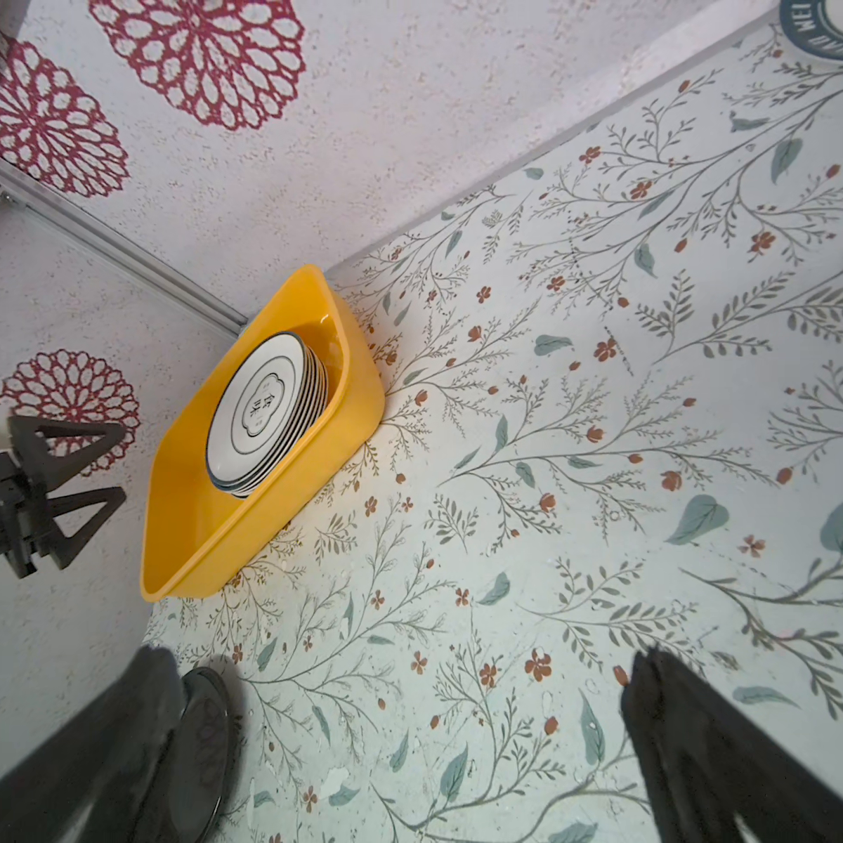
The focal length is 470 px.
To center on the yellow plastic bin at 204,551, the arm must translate left.
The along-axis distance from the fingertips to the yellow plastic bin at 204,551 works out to 289 mm.
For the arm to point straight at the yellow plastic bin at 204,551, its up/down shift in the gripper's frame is 232 mm down.
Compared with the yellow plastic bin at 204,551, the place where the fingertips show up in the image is lower.
